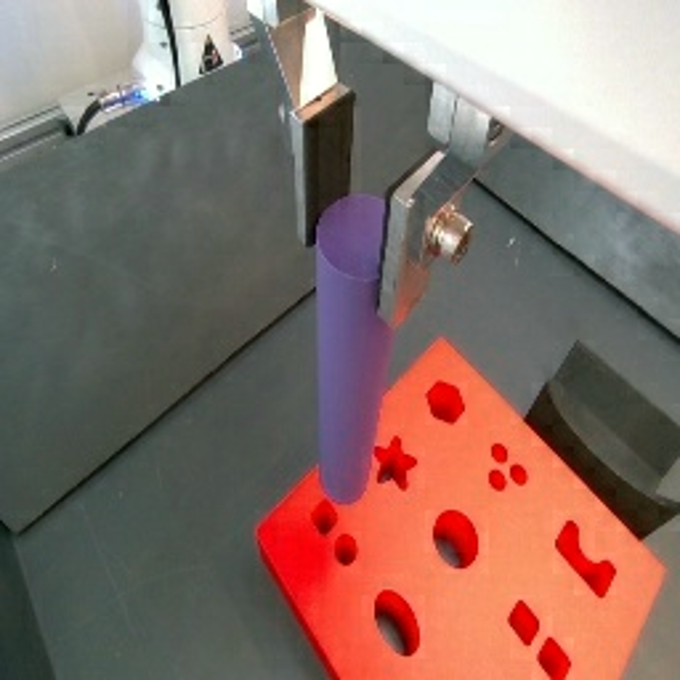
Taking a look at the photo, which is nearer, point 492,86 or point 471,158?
point 492,86

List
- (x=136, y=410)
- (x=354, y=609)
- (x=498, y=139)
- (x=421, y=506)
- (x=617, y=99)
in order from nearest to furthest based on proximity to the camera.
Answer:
(x=617, y=99)
(x=498, y=139)
(x=354, y=609)
(x=421, y=506)
(x=136, y=410)

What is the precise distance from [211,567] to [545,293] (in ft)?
1.481

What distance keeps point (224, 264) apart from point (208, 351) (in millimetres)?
72

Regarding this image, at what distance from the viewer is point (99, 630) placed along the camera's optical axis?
0.333m

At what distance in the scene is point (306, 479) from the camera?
0.348 metres

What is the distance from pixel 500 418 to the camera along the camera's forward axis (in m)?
0.380

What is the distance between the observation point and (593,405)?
17.16 inches

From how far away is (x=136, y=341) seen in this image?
0.404 m

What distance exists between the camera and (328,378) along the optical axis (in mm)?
193

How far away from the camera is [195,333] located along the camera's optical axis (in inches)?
17.02

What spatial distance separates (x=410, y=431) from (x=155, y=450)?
247 millimetres

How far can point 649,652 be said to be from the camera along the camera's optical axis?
33.8 cm

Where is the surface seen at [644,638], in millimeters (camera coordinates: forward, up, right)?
(342, -184, 258)

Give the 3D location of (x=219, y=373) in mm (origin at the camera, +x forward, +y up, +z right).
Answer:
(450, -25, -122)

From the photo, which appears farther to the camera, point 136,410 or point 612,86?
point 136,410

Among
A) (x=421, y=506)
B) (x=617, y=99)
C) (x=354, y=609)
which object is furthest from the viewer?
(x=421, y=506)

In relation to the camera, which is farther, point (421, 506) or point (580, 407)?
point (580, 407)

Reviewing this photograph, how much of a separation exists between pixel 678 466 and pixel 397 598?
0.322 meters

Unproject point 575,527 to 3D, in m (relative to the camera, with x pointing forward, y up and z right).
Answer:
(0.338, -0.113, 0.199)

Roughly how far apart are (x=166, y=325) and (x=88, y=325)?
0.068 metres

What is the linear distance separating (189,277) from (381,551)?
0.273 metres

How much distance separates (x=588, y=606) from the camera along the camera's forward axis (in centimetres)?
30.8
